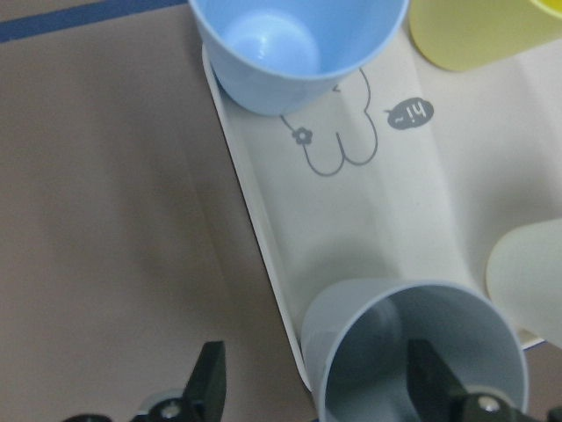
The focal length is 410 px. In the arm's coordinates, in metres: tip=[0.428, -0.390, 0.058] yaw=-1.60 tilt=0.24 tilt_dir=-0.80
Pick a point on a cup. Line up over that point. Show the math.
Cup: pixel (338, 318)
Where the gripper would land: (315, 358)
Error right in the image: about 0.012 m
Error up in the image: about 0.014 m
Image right, in the arm's axes = (cos(yaw), sin(yaw)) = (cos(-1.60), sin(-1.60)) = (-0.029, -1.000)
Image up, in the arm's axes = (-sin(yaw), cos(yaw)) = (1.000, -0.029)
Move = error right * image right + error up * image up = 0.012 * (-0.029, -1.000) + 0.014 * (1.000, -0.029) = (0.014, -0.012) m
Goal = tip + move = (0.428, -0.390) + (0.014, -0.012) = (0.442, -0.402) m
Length of the move = sqrt(0.014^2 + (-0.012)^2) = 0.018 m
Lined up before moving (within 0.02 m)? 0.018 < 0.02, so yes
